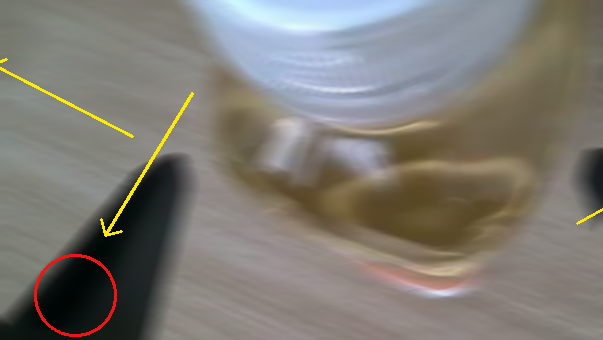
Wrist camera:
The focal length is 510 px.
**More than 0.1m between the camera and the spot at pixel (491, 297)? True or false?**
true

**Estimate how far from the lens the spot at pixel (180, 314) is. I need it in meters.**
0.233

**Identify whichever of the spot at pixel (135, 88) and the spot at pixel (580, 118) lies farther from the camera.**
spot at pixel (135, 88)

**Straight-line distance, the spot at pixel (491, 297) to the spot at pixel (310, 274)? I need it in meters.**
0.078

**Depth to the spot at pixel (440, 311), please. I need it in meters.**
0.206

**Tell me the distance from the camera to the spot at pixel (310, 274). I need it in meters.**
0.224

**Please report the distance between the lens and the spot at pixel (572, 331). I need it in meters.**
0.192

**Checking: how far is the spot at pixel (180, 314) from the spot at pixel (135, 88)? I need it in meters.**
0.123

